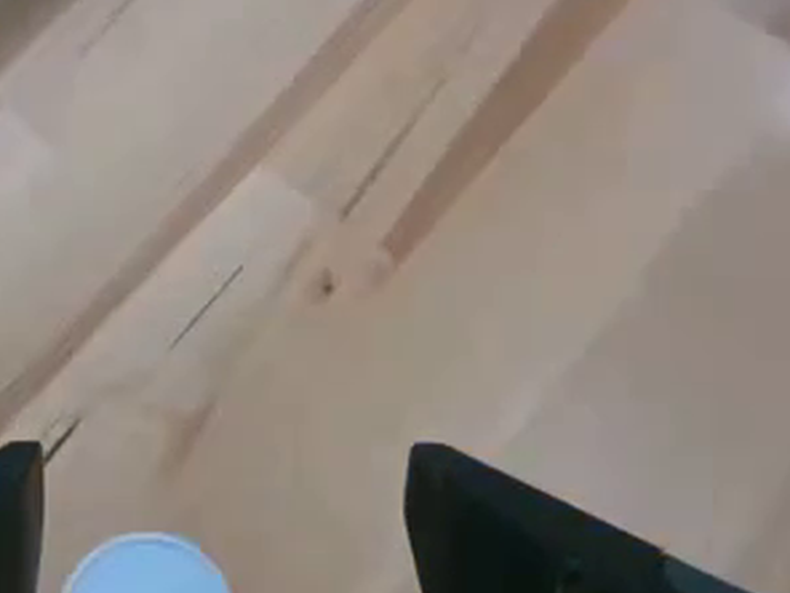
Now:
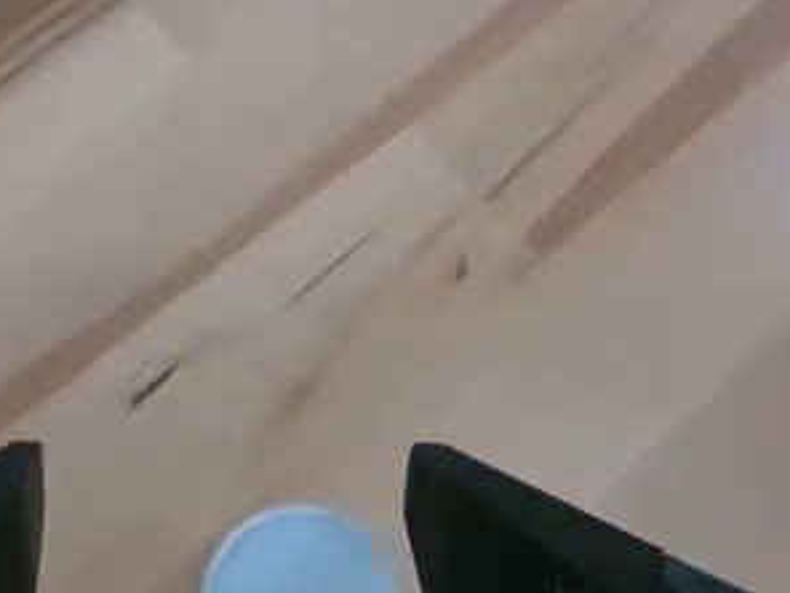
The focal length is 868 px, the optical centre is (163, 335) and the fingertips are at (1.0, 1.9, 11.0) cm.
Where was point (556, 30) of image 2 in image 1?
[381, 52]
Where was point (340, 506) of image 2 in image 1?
[219, 534]
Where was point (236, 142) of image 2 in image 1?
[102, 210]
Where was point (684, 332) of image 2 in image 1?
[543, 305]
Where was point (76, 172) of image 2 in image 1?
out of view
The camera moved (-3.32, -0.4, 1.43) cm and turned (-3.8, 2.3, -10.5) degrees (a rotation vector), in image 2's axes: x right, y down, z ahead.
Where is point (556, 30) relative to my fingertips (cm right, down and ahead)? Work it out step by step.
In image 1: (381, 52)
Lens distortion: small
Corrected for the turn = (381, 52) rotated by (3.8, -2.3, 10.5) degrees = (403, 33)
Shift in x = 403 - 556 = -153 px
Pixels from centre = 403 - 163 = 240 px
Depth = (focal length · move right - pixels from centre · move ahead) / shift = (868 · (-3.32) - 240 · 1.43) / (-153) = (-2881.76 - 343.2) / (-153) = -3224.96 / (-153) = 21.1 cm
Right of the camera = (x - centre x) · depth / focal length = (556 - 163) · 21.1 / 868 = 9.6 cm
Down from the camera = (y - centre y) · depth / focal length = (30 - 335) · 21.1 / 868 = -7.4 cm
From the fingertips = (right, down, depth) - fingertips = (9.6, -7.4, 21.1) - (1.0, 1.9, 11.0) = (8.6, -9.3, 10.1) cm
Would closing now pinch that exact spot? no
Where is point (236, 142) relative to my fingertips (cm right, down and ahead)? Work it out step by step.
In image 1: (102, 210)
Lens distortion: small
Corrected for the turn = (102, 210) rotated by (3.8, -2.3, 10.5) degrees = (96, 138)
Shift in x = 96 - 236 = -140 px
Pixels from centre = 96 - 163 = -67 px
Depth = (focal length · move right - pixels from centre · move ahead) / shift = (868 · (-3.32) - (-67) · 1.43) / (-140) = (-2881.76 - (-95.81)) / (-140) = -2785.95 / (-140) = 19.9 cm
Right of the camera = (x - centre x) · depth / focal length = (236 - 163) · 19.9 / 868 = 1.7 cm
Down from the camera = (y - centre y) · depth / focal length = (142 - 335) · 19.9 / 868 = -4.4 cm
From the fingertips = (right, down, depth) - fingertips = (1.7, -4.4, 19.9) - (1.0, 1.9, 11.0) = (0.7, -6.3, 8.9) cm
Would closing now pinch that exact spot? no
